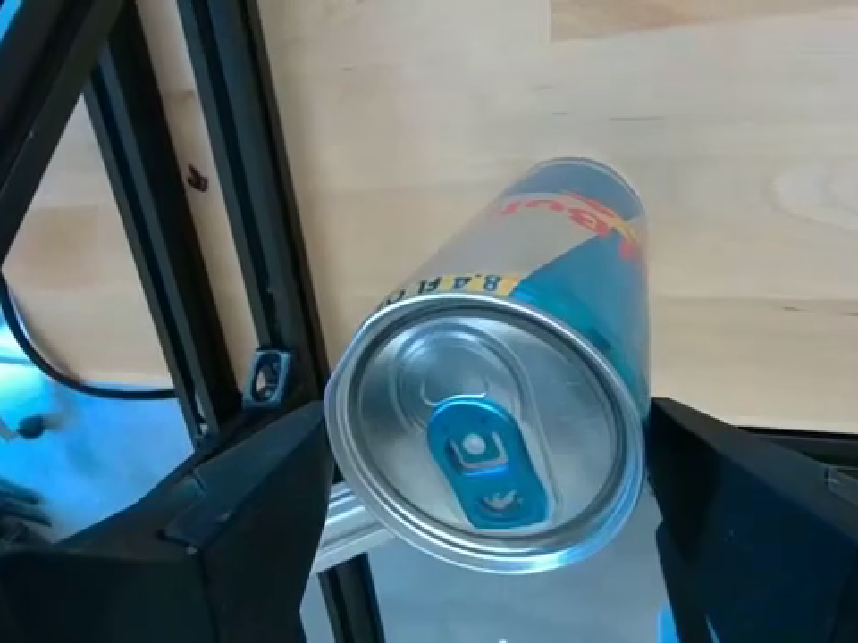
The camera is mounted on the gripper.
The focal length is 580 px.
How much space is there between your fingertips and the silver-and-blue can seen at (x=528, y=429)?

1.3 centimetres

